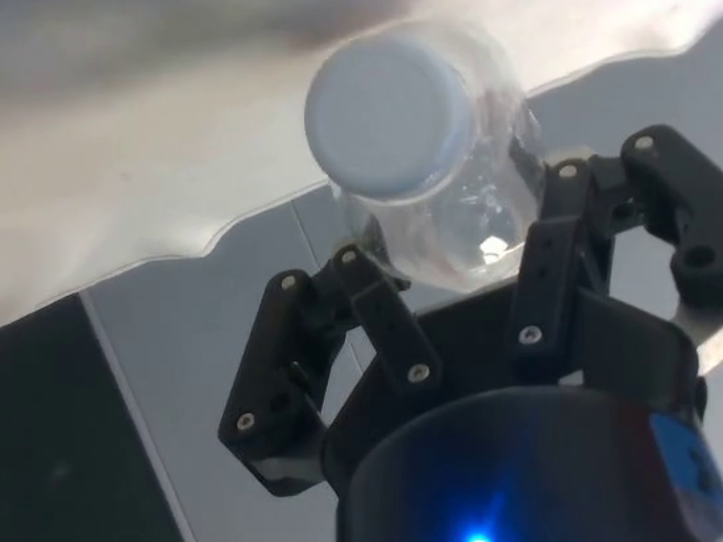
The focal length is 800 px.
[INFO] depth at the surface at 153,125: 27.8 cm
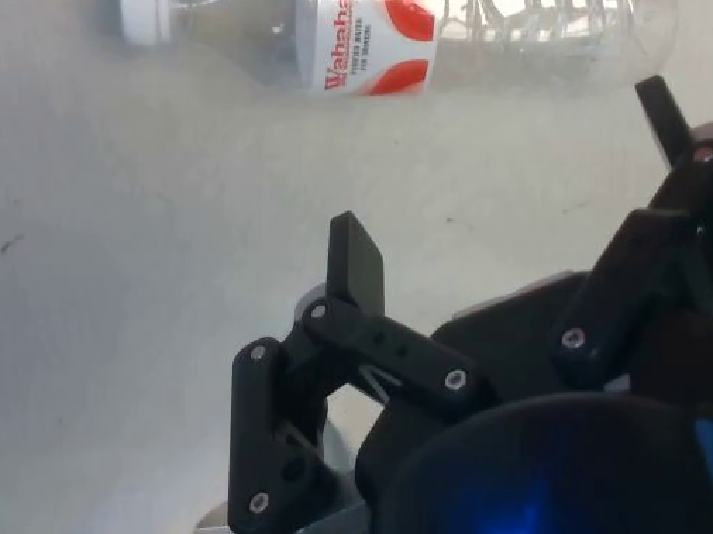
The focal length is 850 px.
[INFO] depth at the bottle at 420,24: 33.8 cm
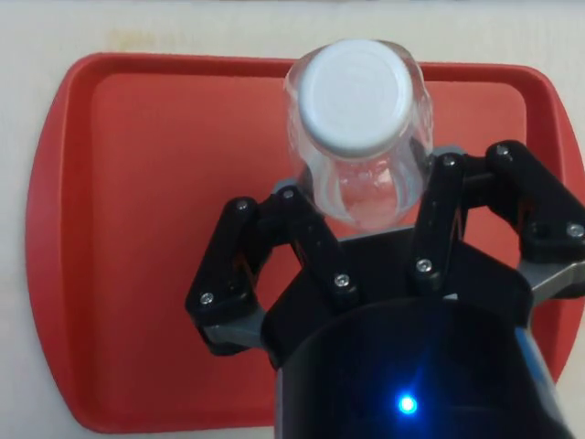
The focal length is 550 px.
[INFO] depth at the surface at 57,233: 36.8 cm
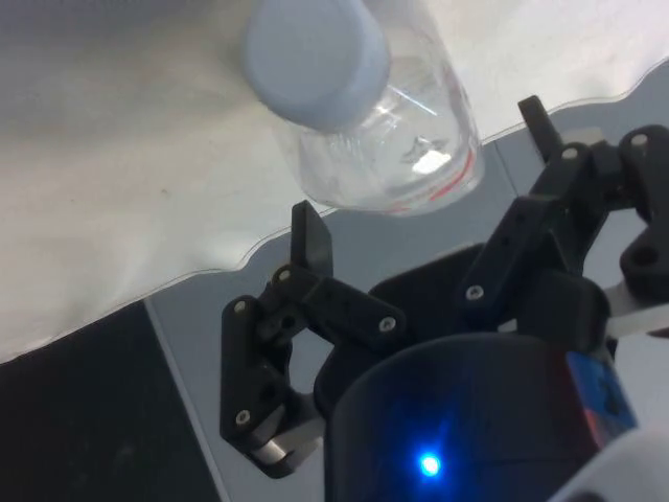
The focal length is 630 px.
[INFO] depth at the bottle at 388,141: 18.4 cm
